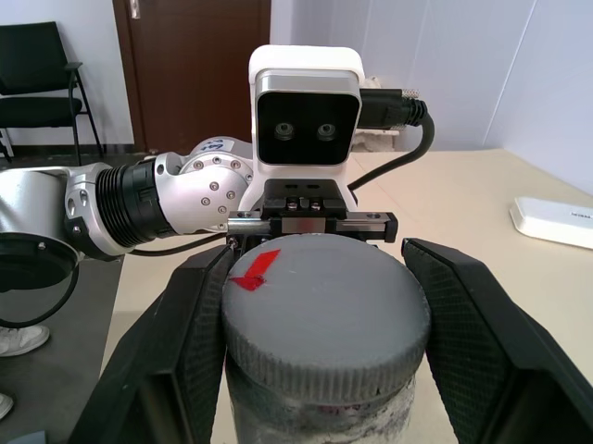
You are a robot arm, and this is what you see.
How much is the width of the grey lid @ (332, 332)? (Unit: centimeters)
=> Approx. 4.4 cm.
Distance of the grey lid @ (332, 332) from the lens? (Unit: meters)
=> Approx. 0.074 m.
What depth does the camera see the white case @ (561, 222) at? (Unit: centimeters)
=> Approx. 55.6 cm.
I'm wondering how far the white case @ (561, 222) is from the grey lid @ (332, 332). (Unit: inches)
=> Approx. 24.6 in.
